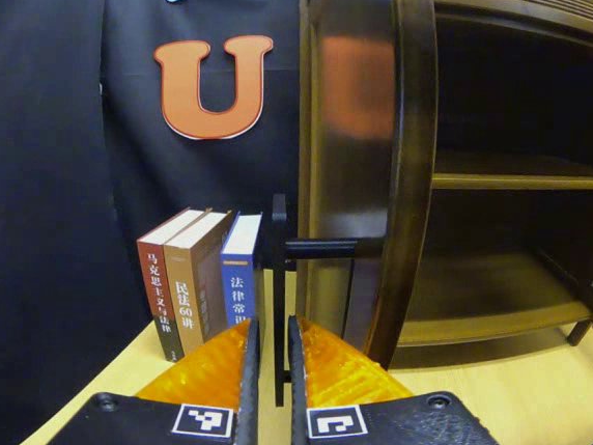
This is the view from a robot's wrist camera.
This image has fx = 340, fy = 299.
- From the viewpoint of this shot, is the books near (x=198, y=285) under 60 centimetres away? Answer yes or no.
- yes
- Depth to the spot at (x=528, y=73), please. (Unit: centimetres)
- 52.2 centimetres
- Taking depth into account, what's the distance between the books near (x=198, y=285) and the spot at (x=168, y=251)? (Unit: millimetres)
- 68 millimetres
